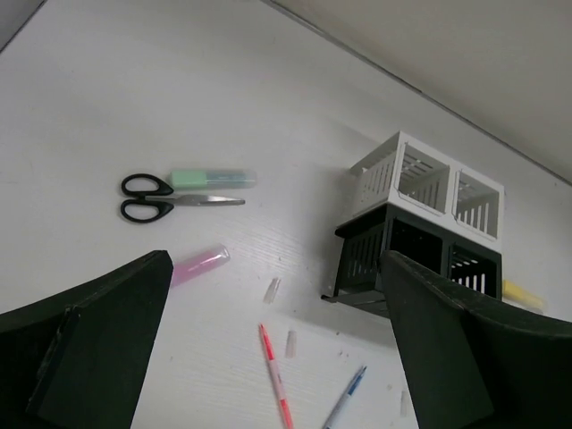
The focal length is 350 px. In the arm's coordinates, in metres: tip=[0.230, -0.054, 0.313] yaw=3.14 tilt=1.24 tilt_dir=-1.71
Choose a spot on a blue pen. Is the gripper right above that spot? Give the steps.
Blue pen: at (356, 380)
Going straight down, the gripper lands at: (193, 310)
Offset right in the picture ≈ 0.222 m
Offset up in the picture ≈ -0.088 m
Picture right, in the arm's axes = (cos(yaw), sin(yaw)) = (cos(3.14), sin(3.14)) = (-1.000, 0.002)
Picture up, in the arm's axes = (-sin(yaw), cos(yaw)) = (-0.002, -1.000)
Move = offset right · picture right + offset up · picture up = 0.222 · (-1.000, 0.002) + (-0.088) · (-0.002, -1.000) = (-0.222, 0.088) m
Target = tip + move = (0.230, -0.054) + (-0.222, 0.088) = (0.008, 0.034) m
Distance to move = √((-0.222)² + 0.088²) = 0.239 m
Lined up (within 0.02 m)? 0.239 ≥ 0.02, so no
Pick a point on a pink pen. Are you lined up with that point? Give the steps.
Pink pen: at (273, 365)
Going straight down, the gripper lands at: (193, 310)
Offset right in the picture ≈ 0.102 m
Offset up in the picture ≈ -0.065 m
Picture right, in the arm's axes = (cos(yaw), sin(yaw)) = (cos(3.14), sin(3.14)) = (-1.000, 0.002)
Picture up, in the arm's axes = (-sin(yaw), cos(yaw)) = (-0.002, -1.000)
Move = offset right · picture right + offset up · picture up = 0.102 · (-1.000, 0.002) + (-0.065) · (-0.002, -1.000) = (-0.102, 0.065) m
Target = tip + move = (0.230, -0.054) + (-0.102, 0.065) = (0.128, 0.011) m
Distance to move = √((-0.102)² + 0.065²) = 0.121 m
Lined up (within 0.02 m)? 0.121 ≥ 0.02, so no
